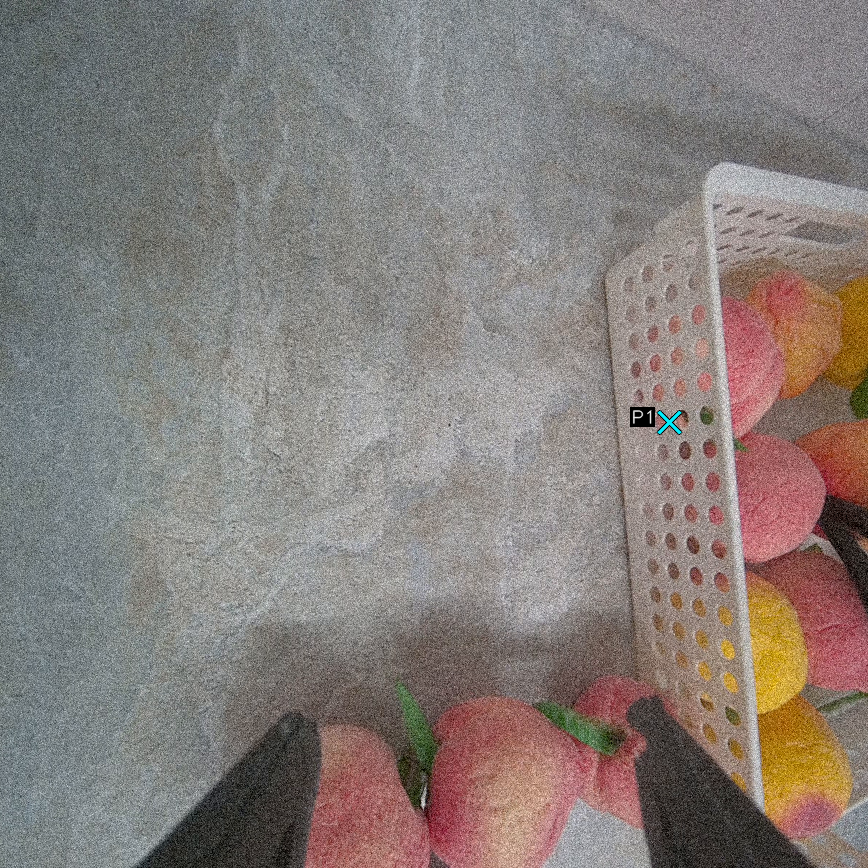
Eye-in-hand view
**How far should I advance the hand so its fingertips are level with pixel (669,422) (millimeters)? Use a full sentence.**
The forward distance from the fingertips along the gripper's axis to pixel (669,422) is 164 millimetres.

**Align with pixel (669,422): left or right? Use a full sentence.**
In this image, pixel (669,422) sits on the gripper's right.

